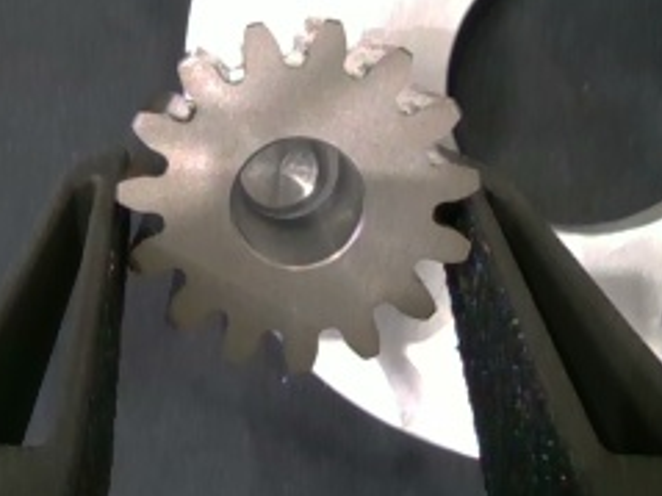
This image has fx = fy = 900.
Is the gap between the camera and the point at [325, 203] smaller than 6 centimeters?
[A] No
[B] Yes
A
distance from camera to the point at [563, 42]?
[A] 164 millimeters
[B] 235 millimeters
A
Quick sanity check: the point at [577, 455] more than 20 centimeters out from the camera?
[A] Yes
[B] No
B
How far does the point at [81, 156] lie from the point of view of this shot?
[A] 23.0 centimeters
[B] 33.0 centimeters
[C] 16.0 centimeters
C
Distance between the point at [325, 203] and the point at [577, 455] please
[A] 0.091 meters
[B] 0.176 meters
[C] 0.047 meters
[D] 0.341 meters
C
